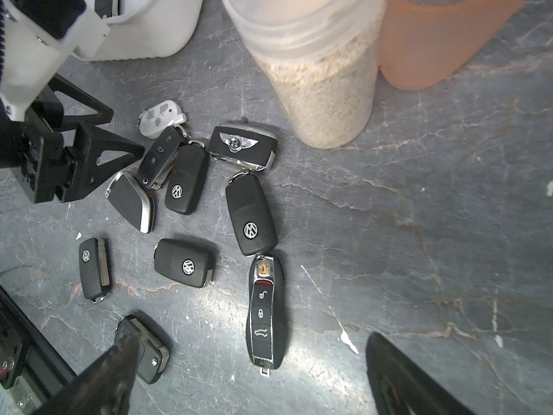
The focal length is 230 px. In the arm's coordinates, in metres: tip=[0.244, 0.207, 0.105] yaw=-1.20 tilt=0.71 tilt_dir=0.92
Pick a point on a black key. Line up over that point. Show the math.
Black key: at (192, 162)
Spot straight below the gripper: (305, 290)
Gap right in the picture ≈ -0.105 m
Gap up in the picture ≈ 0.106 m
Picture right, in the arm's axes = (cos(yaw), sin(yaw)) = (cos(-1.20), sin(-1.20)) = (0.362, -0.932)
Picture up, in the arm's axes = (-sin(yaw), cos(yaw)) = (0.932, 0.362)
Move = gap right × picture right + gap up × picture up = -0.105 × (0.362, -0.932) + 0.106 × (0.932, 0.362) = (0.061, 0.136) m
New position = tip + move = (0.244, 0.207) + (0.061, 0.136) = (0.305, 0.343) m
Distance to move = √(0.061² + 0.136²) = 0.149 m
Lined up already (within 0.02 m)? 0.149 ≥ 0.02, so no
